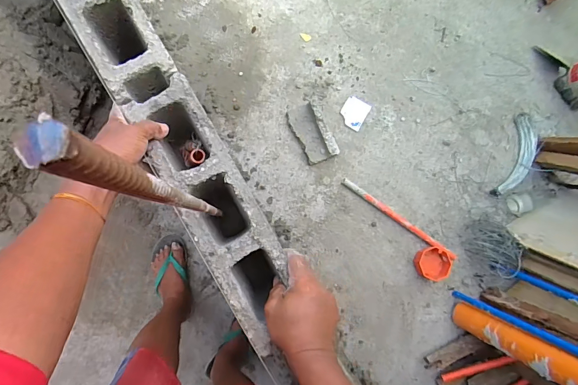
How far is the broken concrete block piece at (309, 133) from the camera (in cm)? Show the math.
Endpoints: (296, 105), (325, 160)
Physical size ≈ 20.6 cm
Apparent size = √((325 - 296)² + (160 - 105)²) = 62 px
Focal length ≈ 360 px
Depth = focal length · physical size / apparent size = 360 · 20.6 / 62 = 119.6 cm
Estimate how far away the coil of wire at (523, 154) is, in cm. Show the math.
Endpoints: (524, 112), (497, 196)
Physical size ≈ 30.5 cm
Apparent size = √((524 - 497)² + (196 - 112)²) = 88 px
Depth = focal length · physical size / apparent size = 360 · 30.5 / 88 = 124.8 cm
